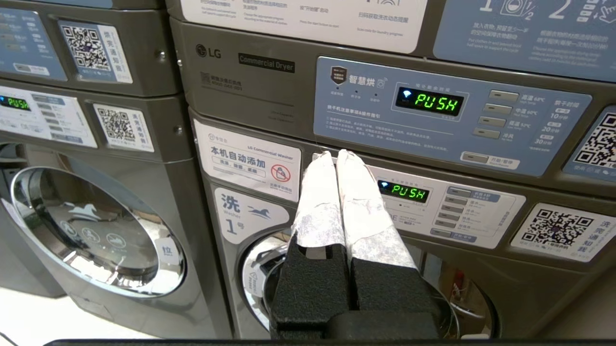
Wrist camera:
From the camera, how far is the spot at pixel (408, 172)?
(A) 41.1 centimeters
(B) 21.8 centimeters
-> (A) 41.1 centimeters
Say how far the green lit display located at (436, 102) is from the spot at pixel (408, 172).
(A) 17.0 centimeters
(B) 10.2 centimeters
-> (B) 10.2 centimeters
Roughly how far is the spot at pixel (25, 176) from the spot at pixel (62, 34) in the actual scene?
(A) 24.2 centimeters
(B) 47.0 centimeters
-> (B) 47.0 centimeters
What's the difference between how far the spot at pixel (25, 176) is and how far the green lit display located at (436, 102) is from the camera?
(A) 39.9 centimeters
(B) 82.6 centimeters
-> (A) 39.9 centimeters
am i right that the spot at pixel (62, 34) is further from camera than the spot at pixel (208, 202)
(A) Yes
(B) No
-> (B) No
